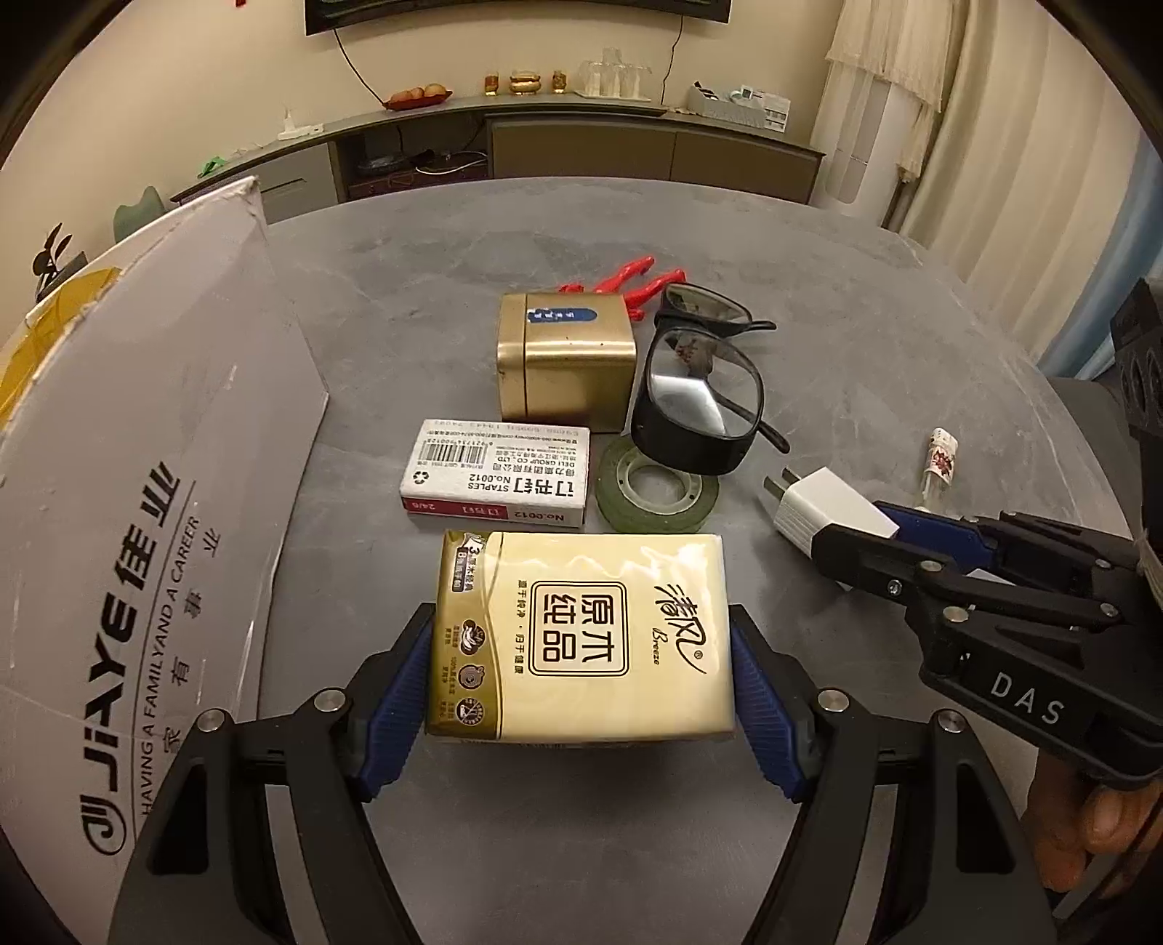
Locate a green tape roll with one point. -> 658,491
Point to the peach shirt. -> I can't find the peach shirt in this picture.
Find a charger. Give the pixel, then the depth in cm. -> 826,509, 14.4 cm
